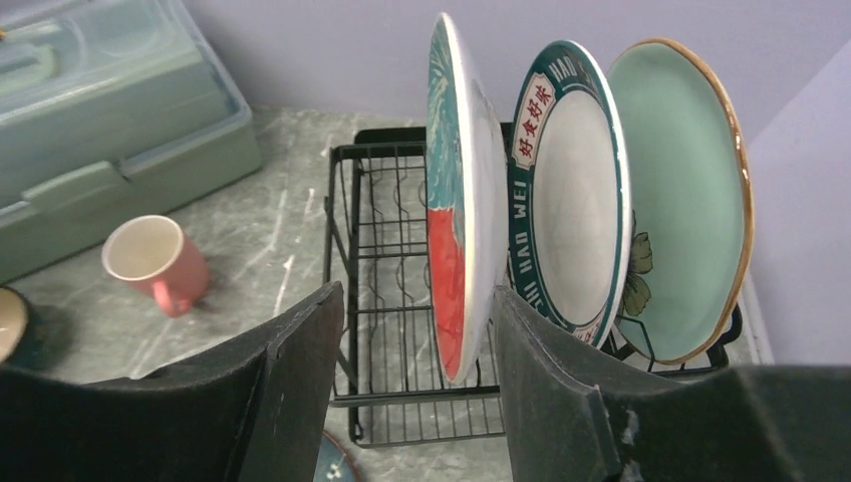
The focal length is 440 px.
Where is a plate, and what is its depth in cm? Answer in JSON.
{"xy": [692, 201], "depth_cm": 22.6}
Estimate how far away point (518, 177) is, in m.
0.363
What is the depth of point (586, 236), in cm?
26.8
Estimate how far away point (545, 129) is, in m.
0.320
